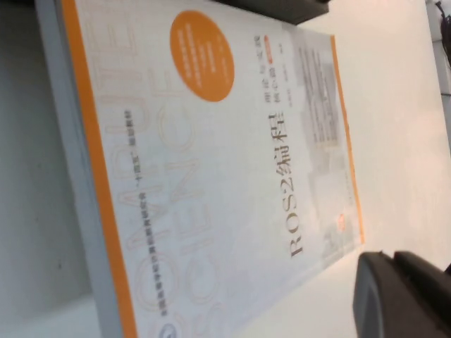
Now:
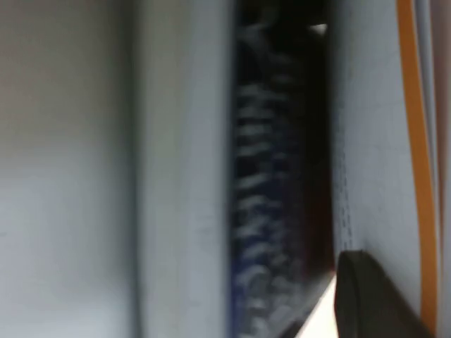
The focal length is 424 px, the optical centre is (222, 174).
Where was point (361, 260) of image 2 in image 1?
on the gripper
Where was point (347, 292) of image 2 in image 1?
on the gripper
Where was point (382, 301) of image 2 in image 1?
on the gripper
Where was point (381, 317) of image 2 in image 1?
on the gripper
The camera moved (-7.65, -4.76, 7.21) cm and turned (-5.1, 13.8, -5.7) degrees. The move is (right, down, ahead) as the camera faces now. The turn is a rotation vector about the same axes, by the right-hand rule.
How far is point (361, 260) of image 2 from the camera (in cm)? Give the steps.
Match in image 1: it moves with the camera, so can't triangulate
Estimated depth ≈ 10.4 cm
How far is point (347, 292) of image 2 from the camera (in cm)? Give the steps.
Match in image 1: it moves with the camera, so can't triangulate
Estimated depth ≈ 10.1 cm
